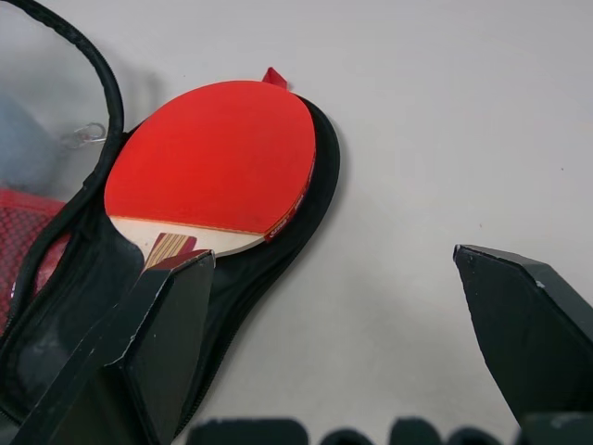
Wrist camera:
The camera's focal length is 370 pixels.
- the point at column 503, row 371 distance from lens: 3.1 inches
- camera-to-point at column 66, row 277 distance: 8.8 inches
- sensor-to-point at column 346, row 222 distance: 9.1 inches
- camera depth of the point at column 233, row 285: 8.2 inches
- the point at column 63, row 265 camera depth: 8.9 inches
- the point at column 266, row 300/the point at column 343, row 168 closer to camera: the point at column 266, row 300
